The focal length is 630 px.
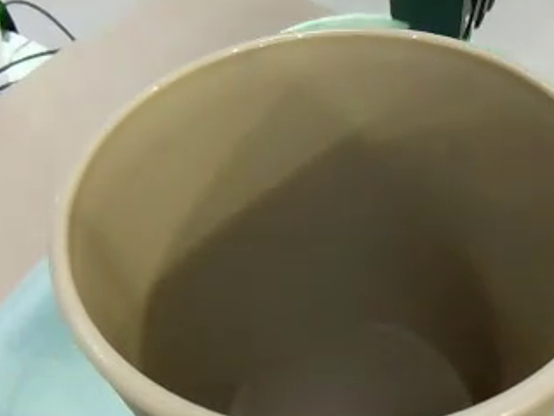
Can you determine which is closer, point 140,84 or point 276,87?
point 276,87

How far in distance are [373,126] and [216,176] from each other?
32 mm

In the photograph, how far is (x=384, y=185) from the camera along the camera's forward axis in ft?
0.426

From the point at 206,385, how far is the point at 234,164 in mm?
51

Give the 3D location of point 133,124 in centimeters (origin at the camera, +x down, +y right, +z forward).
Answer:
(-1.4, -2.4, 10.3)

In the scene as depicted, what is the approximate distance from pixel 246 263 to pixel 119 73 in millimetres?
344

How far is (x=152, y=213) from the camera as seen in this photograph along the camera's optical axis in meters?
0.112

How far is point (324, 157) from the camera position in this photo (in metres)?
0.128

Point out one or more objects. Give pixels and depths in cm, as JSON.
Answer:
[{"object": "cup", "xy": [345, 303], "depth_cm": 15.3}]

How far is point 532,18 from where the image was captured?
247.7cm

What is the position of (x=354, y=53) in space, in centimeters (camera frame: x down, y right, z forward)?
(-2.9, 1.4, 11.4)

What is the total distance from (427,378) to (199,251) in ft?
0.218

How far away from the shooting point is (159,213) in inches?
4.48

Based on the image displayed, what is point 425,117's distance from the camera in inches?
4.60

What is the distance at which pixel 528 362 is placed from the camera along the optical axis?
11.4 cm

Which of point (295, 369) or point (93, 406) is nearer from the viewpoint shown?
point (295, 369)

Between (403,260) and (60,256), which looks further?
(403,260)

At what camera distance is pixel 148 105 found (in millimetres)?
104
